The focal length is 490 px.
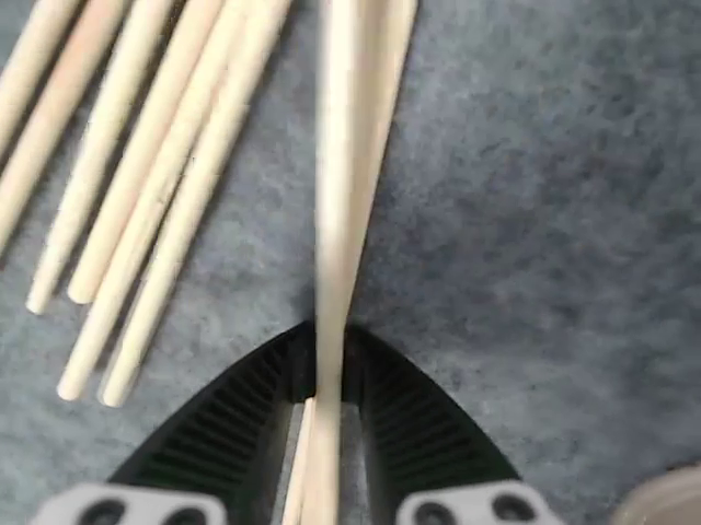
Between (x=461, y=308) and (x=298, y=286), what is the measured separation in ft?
0.13

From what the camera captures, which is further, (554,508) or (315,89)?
(554,508)

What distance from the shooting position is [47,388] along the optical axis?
0.13m

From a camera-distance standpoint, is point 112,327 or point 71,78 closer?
point 71,78

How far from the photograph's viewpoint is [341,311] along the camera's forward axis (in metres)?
0.11

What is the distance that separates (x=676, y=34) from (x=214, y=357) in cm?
12.2

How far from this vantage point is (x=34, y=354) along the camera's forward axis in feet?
0.40

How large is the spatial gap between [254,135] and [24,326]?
75mm

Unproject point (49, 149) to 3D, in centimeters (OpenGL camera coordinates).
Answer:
(-6.6, 2.4, -10.4)

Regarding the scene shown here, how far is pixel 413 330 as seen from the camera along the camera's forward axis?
0.12 m

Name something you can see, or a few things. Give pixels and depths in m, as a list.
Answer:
- loose chopsticks (154, 186): 0.105 m

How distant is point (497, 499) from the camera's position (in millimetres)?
75

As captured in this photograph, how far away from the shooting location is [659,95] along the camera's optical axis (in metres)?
0.10

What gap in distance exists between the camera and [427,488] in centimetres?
8.2

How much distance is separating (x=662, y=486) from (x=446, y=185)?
106 mm

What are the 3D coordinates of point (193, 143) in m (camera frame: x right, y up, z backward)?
(-0.035, 0.025, -0.102)

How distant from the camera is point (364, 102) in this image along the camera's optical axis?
9.6 cm
